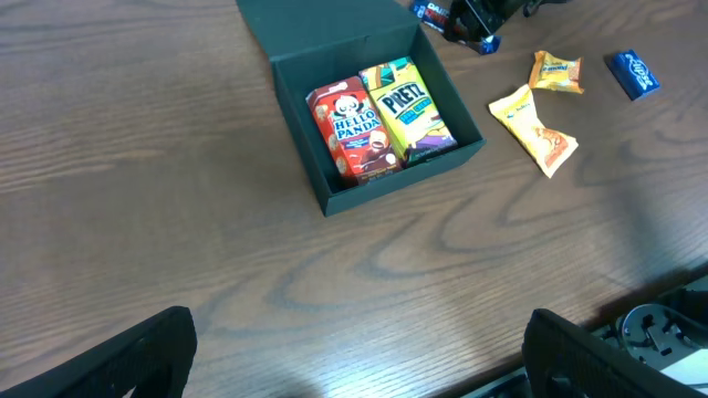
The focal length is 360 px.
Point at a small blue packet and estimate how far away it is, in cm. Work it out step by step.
Pixel: (635, 72)
Opposite edges: (617, 52), (647, 94)
Apparent size = √((647 − 617)² + (94 − 52)²) = 52 px
Physical size ≈ 8.2 cm
Depth = focal length × physical size / apparent size = 360 × 8.2 / 52 = 56.8 cm
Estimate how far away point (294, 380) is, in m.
0.393
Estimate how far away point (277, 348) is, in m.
0.400
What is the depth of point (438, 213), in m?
0.469
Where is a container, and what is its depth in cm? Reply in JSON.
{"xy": [404, 177], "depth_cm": 41.6}
